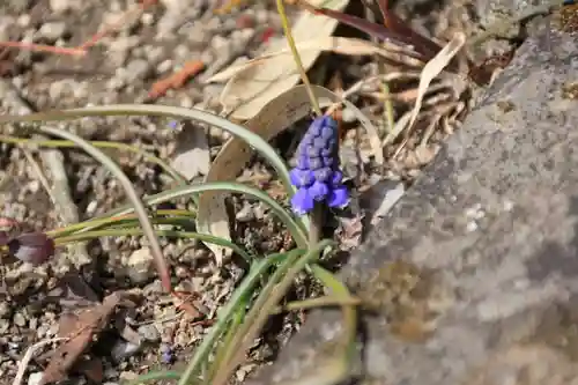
(1) 700 mm — is the small pebble at 140,265 closer than that to the camera?
Solution: yep
(2) 700 mm — is the purple grape hyacinth flower closer than that to the camera?
Solution: yep
(3) 200 mm — is the flower stem at 316,223 closer than that to the camera?
Solution: nope
(4) 800 mm — is the dead grass blade at 425,84 closer than that to the camera?
Solution: yep
